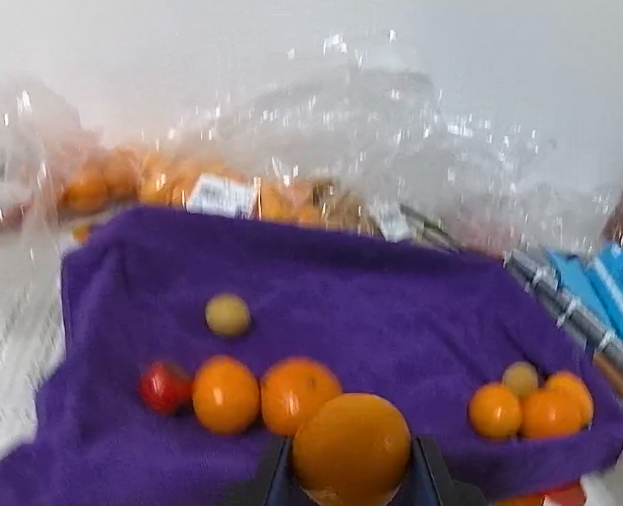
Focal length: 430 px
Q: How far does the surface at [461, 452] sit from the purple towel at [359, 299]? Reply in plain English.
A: Measured point to point, the purple towel at [359, 299] and the surface at [461, 452] are 16.5 cm apart.
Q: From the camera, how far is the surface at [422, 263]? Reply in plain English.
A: The surface at [422, 263] sits 36.6 cm from the camera.
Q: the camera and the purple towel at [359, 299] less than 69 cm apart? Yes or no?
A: yes
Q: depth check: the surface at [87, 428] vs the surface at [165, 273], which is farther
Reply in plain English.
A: When the surface at [87, 428] and the surface at [165, 273] are compared by camera distance, the farther is the surface at [165, 273].
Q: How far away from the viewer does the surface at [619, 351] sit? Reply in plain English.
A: From the lens, the surface at [619, 351] is about 28.9 cm away.
